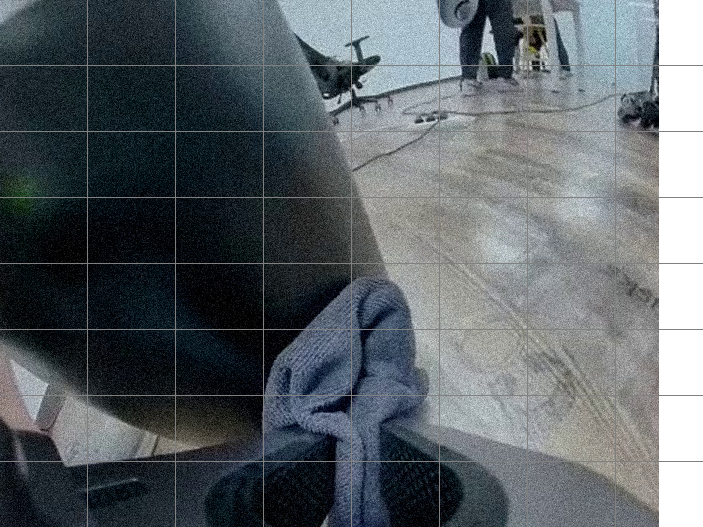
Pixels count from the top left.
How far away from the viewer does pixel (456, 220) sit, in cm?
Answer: 30.0
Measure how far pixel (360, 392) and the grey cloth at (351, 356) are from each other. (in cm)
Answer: 1.8
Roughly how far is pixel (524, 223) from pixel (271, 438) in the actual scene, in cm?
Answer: 35.0
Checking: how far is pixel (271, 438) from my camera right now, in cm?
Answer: 7.2
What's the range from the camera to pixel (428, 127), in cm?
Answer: 72.2
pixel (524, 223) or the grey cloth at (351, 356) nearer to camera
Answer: grey cloth at (351, 356)
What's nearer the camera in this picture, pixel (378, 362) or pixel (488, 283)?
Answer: pixel (378, 362)
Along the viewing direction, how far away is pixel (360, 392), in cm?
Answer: 9.2
